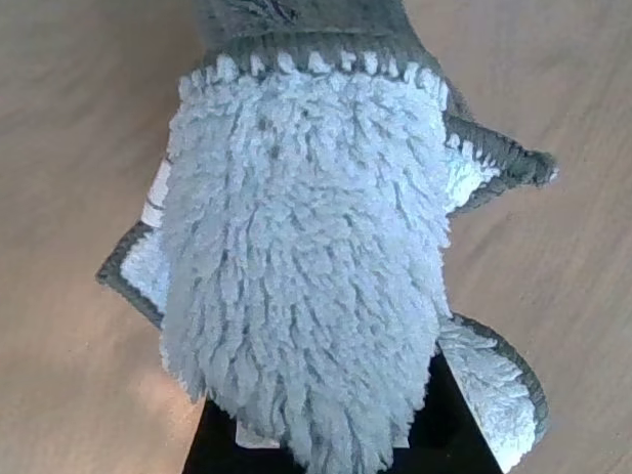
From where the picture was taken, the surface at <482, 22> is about 289 mm away.
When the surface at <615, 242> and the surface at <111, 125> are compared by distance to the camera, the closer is the surface at <111, 125>.
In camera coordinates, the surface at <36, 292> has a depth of 258 mm.
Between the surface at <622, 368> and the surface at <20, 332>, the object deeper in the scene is the surface at <622, 368>.
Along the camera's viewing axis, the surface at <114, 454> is 294 mm out.
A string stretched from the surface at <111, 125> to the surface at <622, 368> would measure 290 mm.
